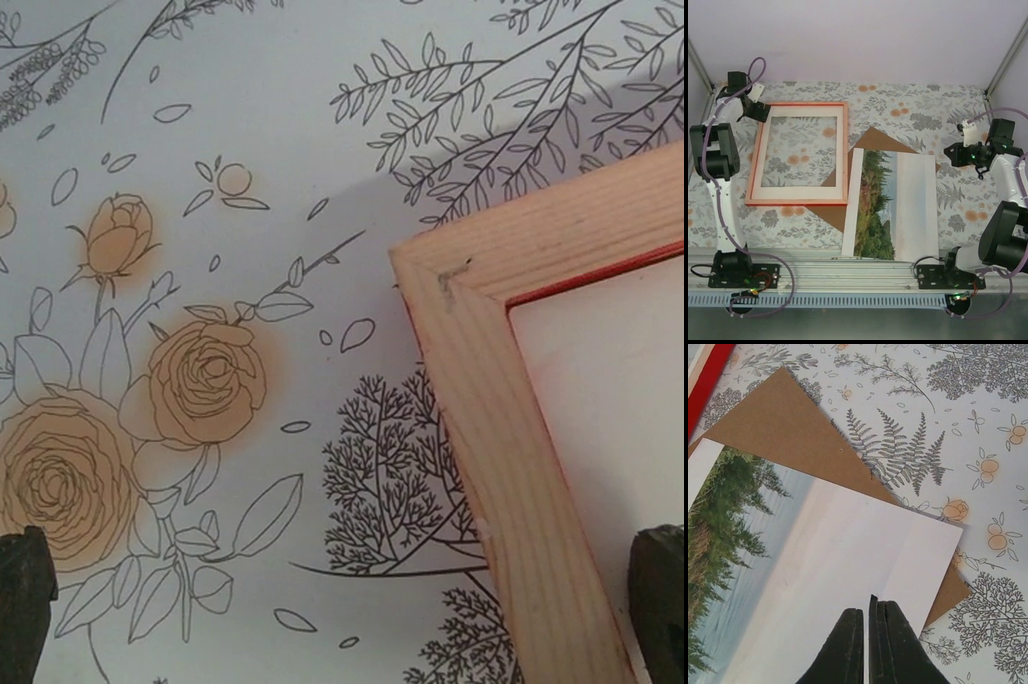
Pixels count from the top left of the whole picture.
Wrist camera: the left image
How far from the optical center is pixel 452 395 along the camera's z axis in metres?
0.10

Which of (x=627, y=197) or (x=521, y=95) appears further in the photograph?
(x=521, y=95)

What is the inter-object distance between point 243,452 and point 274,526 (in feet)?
0.05

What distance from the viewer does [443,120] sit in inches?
4.95

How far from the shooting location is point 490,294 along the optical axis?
101 millimetres

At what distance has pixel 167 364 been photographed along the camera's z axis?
131 millimetres

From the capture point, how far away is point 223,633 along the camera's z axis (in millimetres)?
121

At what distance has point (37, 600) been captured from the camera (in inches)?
3.57

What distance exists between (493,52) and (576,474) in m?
0.08

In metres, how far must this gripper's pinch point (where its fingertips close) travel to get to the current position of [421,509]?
0.03

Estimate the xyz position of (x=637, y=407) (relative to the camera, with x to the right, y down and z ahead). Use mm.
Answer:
(50, 11, 104)

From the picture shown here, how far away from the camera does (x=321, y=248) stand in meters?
0.13

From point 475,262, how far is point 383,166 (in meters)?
0.04

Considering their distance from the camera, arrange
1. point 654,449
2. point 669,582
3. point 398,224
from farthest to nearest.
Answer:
point 398,224
point 654,449
point 669,582

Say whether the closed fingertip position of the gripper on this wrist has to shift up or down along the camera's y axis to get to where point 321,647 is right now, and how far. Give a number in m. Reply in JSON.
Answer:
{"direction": "down", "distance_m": 0.024}

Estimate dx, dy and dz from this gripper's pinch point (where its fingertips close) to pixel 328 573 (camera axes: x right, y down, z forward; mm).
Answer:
(-2, 11, 24)

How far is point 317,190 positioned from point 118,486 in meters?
0.07

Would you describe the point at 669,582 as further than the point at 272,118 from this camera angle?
No

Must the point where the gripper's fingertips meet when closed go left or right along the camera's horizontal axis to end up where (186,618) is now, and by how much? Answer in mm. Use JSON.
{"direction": "left", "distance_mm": 30}

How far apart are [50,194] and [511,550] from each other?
0.12 metres

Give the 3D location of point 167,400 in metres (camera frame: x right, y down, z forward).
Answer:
(-0.037, 0.013, 0.130)

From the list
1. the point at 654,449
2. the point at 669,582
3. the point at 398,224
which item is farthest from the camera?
the point at 398,224

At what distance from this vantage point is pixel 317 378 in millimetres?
124

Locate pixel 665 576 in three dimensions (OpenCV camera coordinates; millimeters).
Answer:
(44, 32, 84)

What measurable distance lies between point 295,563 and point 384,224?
7.0cm

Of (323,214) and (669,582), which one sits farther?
(323,214)

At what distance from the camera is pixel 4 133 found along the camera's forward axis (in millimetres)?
146
